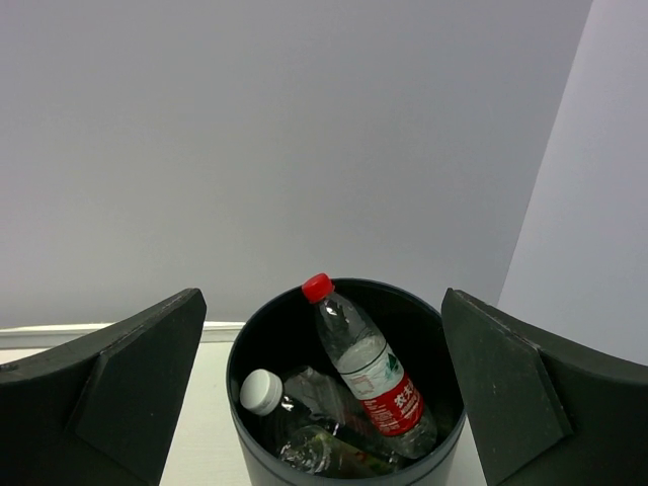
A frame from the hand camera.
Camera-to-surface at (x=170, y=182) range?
Around 0.589 m
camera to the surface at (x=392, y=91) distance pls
Around 0.517 m
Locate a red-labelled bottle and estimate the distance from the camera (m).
(x=380, y=380), 0.405 m
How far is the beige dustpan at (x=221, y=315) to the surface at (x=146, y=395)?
This photo doesn't show any beige dustpan.
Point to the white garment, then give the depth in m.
I can't see the white garment here.
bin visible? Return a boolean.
True
